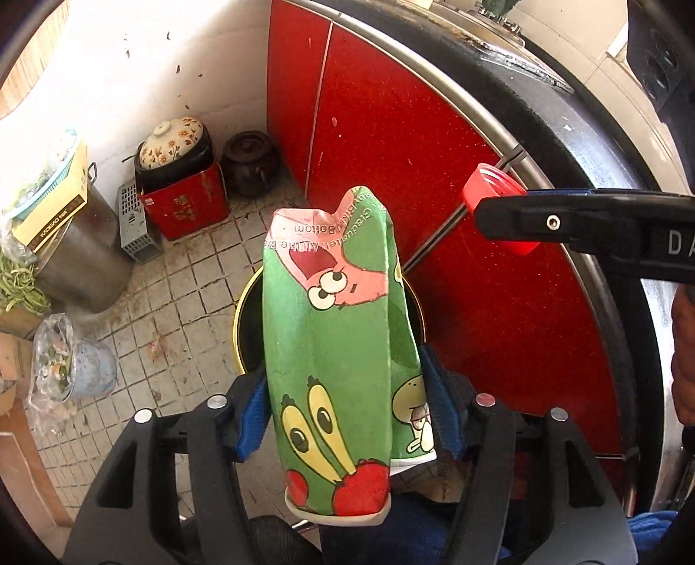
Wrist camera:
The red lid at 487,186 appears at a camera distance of 10.4 cm.
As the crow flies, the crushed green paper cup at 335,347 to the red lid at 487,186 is 9.5 cm.
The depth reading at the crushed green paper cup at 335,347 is 8.9 cm.
